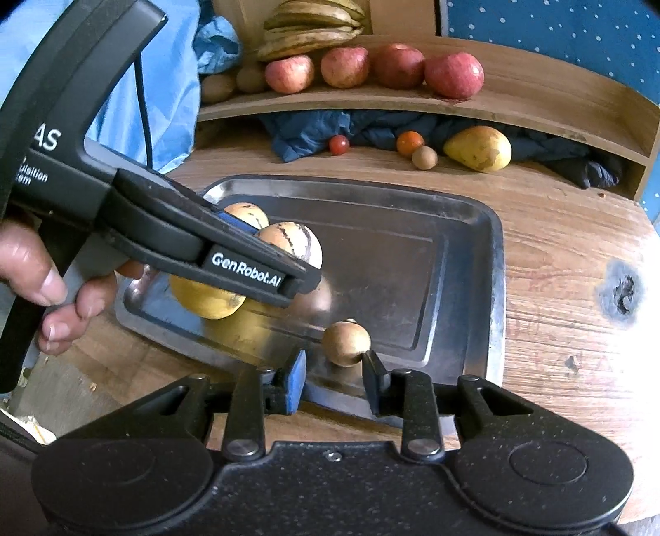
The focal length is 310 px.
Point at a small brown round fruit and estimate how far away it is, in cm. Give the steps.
Pixel: (345, 343)
Edge pixels: (328, 360), (361, 326)
Apparent size = sqrt((361 - 328)^2 + (360 - 326)^2) = 47 px
Physical size ≈ 2.7 cm
Depth = focal length * physical size / apparent size = 310 * 2.7 / 47 = 17.8 cm
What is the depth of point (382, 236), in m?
0.254
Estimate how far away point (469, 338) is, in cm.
18.2
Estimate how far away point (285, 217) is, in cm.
28.7
